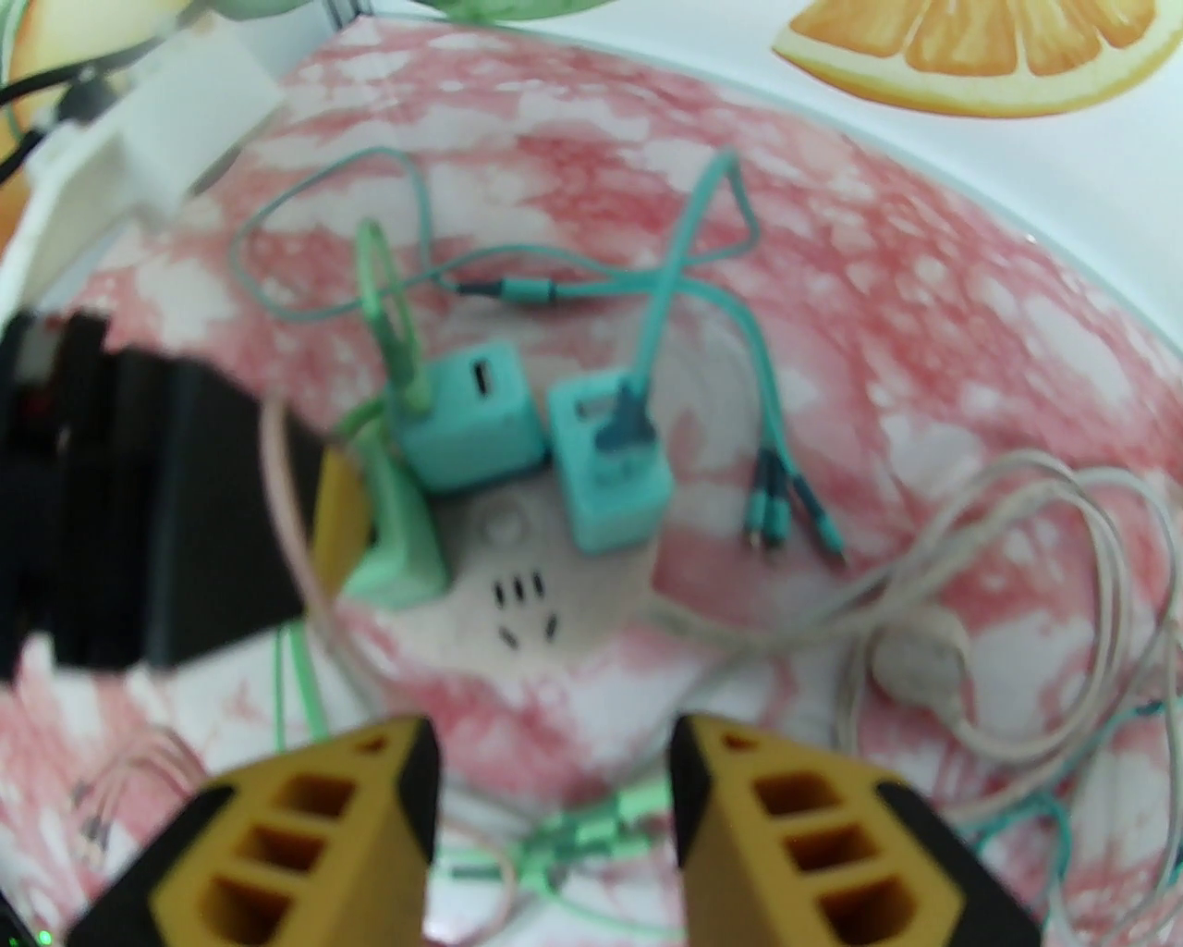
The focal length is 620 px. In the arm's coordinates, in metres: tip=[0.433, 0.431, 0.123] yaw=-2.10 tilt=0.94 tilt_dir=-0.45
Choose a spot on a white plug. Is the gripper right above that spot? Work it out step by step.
White plug: at (918, 658)
Where the gripper would land: (597, 742)
Gap right in the image: about 0.107 m
Gap up in the image: about 0.016 m
Image right, in the arm's axes = (cos(yaw), sin(yaw)) = (cos(-2.10), sin(-2.10)) = (-0.505, -0.863)
Image up, in the arm's axes = (-sin(yaw), cos(yaw)) = (0.863, -0.505)
Move = gap right * image right + gap up * image up = 0.107 * (-0.505, -0.863) + 0.016 * (0.863, -0.505) = (-0.040, -0.100) m
Goal = tip + move = (0.433, 0.431) + (-0.040, -0.100) = (0.393, 0.331) m
Distance to move = sqrt((-0.040)^2 + (-0.100)^2) = 0.108 m
Lined up (within 0.02 m)? 0.108 >= 0.02, so no
